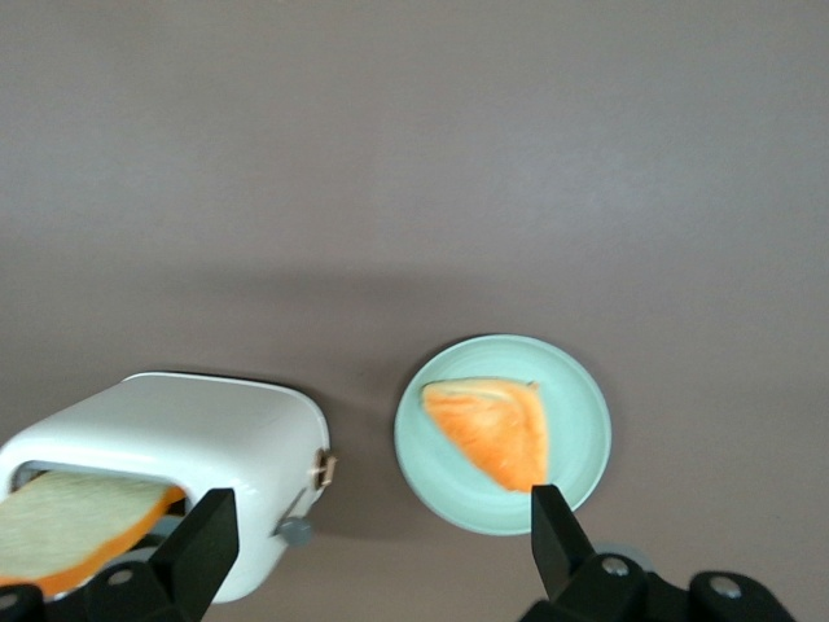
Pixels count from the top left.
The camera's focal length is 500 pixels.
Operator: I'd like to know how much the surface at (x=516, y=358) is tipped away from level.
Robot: 9°
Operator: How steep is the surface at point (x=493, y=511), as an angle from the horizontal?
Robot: 22°
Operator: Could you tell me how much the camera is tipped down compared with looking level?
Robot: 79°
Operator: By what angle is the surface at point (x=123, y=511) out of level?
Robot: 89°
